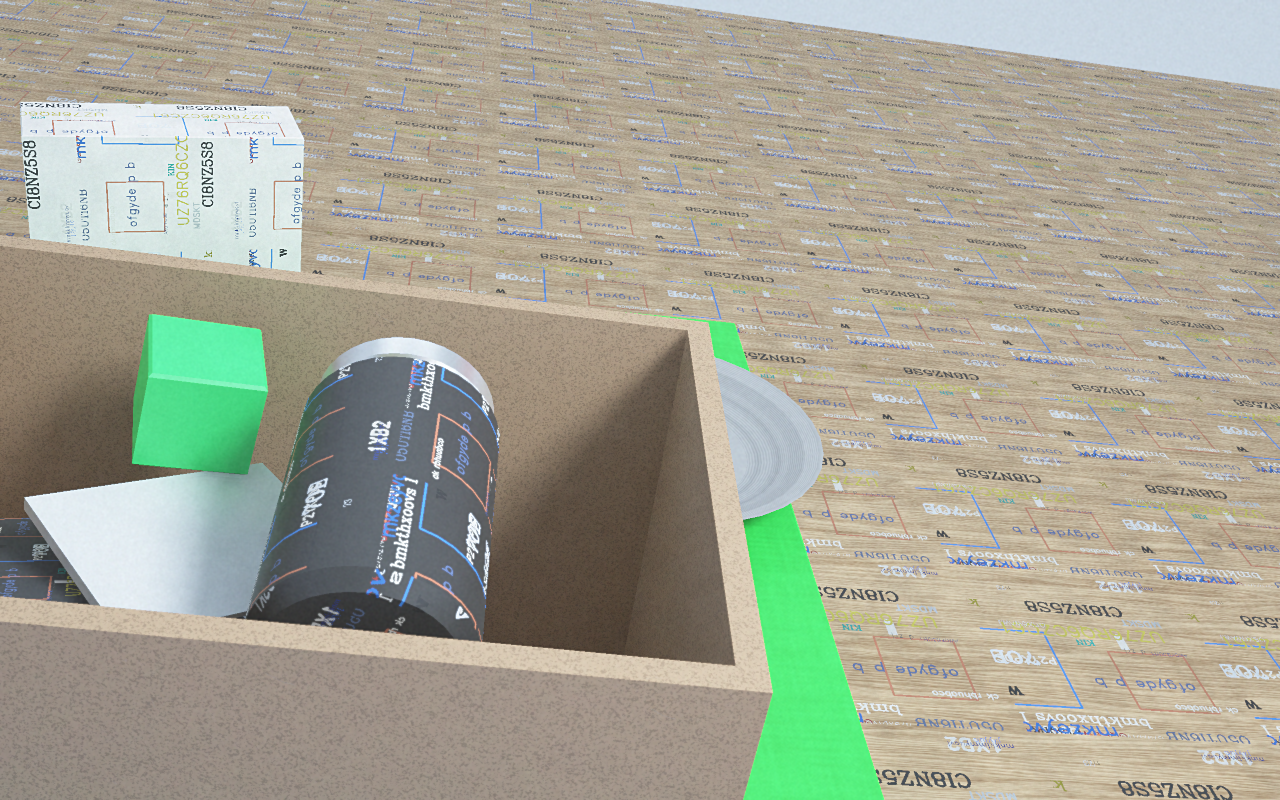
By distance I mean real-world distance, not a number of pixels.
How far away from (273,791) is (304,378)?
9.91 inches

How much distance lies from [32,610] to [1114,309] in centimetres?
295.8

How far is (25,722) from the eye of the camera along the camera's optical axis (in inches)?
16.43

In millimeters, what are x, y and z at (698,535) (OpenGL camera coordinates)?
(24, -55, -534)

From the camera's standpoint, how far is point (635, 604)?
0.713 metres

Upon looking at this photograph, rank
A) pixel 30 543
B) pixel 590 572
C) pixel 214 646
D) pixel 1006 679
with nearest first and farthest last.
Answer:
pixel 214 646
pixel 30 543
pixel 590 572
pixel 1006 679

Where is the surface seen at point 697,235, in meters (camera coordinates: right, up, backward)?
(0.134, 0.383, -3.039)

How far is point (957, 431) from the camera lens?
7.972 ft

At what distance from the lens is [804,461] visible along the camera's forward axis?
3.050 feet

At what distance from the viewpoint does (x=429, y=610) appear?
1.433 ft

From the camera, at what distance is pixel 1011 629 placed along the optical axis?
1.938 meters

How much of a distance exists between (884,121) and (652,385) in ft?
11.759

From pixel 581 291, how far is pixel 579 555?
79.26 inches

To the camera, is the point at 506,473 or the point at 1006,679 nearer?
the point at 506,473

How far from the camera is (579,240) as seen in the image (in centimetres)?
291.0

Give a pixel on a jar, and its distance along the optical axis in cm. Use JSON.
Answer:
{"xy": [386, 498], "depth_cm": 45.8}

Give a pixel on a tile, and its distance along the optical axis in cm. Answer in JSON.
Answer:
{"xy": [164, 539], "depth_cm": 53.3}

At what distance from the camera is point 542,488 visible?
26.74 inches

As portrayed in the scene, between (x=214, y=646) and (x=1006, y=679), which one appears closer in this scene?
(x=214, y=646)
